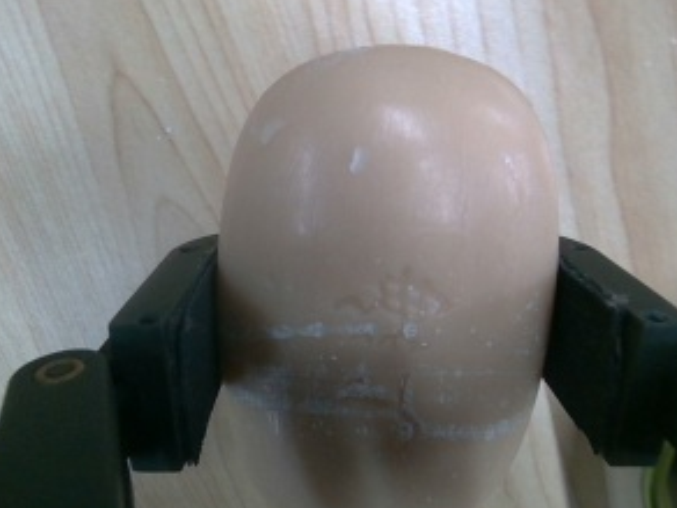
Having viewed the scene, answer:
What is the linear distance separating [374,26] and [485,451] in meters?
0.10

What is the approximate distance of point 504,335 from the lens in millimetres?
79

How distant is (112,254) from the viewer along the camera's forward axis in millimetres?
128

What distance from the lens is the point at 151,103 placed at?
4.78 inches

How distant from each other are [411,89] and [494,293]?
33 millimetres

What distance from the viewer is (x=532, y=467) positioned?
144 millimetres

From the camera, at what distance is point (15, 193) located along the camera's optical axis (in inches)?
4.91

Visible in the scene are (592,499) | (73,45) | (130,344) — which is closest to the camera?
(130,344)

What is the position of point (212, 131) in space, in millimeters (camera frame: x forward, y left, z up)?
(123, 31, 30)

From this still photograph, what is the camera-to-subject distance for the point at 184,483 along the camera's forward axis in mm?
142

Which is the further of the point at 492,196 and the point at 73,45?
the point at 73,45

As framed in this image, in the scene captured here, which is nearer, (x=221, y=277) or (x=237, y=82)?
(x=221, y=277)

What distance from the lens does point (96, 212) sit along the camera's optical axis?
0.13 metres

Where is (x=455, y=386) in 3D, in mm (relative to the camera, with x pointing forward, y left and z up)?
(79, -19, -21)

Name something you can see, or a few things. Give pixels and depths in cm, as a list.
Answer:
- rounded beige soap bar (390, 265): 7.4 cm

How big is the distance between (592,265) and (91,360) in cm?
7.8

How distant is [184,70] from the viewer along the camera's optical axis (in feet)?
0.40

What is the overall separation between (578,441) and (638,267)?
0.172 feet
